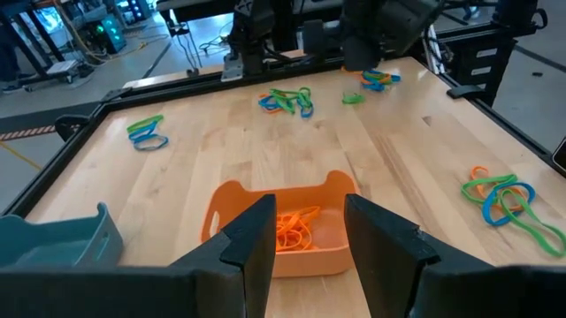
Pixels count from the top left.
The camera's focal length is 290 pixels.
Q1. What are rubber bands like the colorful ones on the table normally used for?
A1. Holding things together

Q2. Find the distance between the point at [213, 247] and the camera. Report lengths in cm. Digits only.
A2. 6.5

Q3. What depth does the camera see the point at [379, 87] at (cm)? Digits only.
A3. 54.7

Q4. Need depth of the orange basket near [283, 231] from the camera. Report lengths in cm. Digits only.
A4. 30.8

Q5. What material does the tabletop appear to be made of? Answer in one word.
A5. Wood

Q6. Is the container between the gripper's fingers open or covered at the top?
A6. Open at the top

